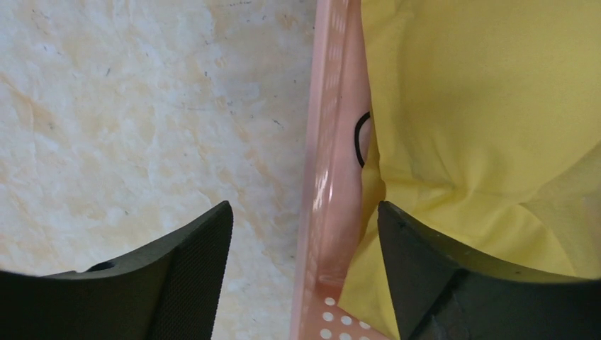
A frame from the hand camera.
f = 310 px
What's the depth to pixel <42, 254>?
About 33.0 centimetres
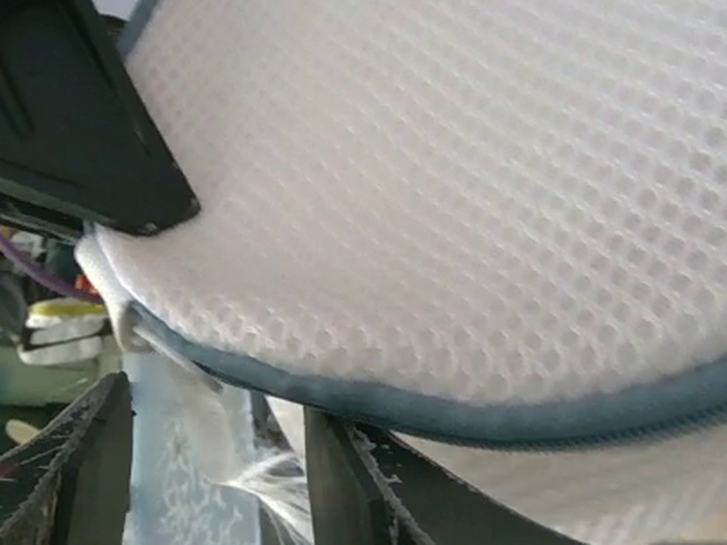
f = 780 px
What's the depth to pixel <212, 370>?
About 13.4 centimetres
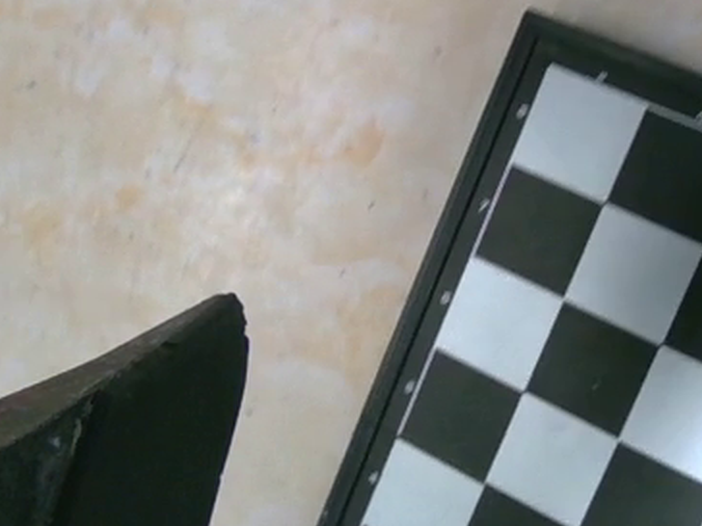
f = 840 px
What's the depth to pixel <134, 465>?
About 11.0 centimetres
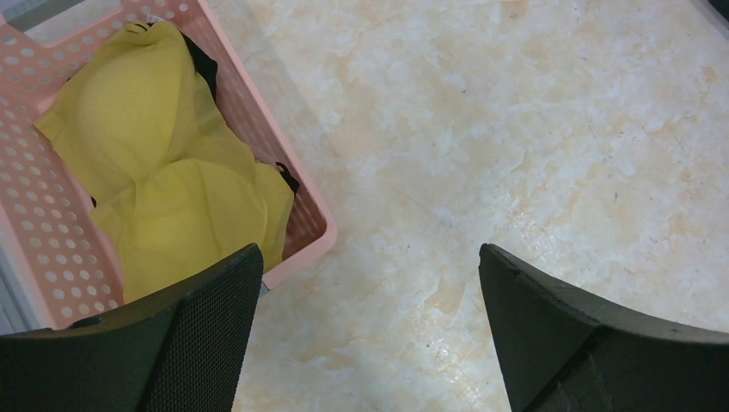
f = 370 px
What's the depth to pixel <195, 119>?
About 31.1 centimetres
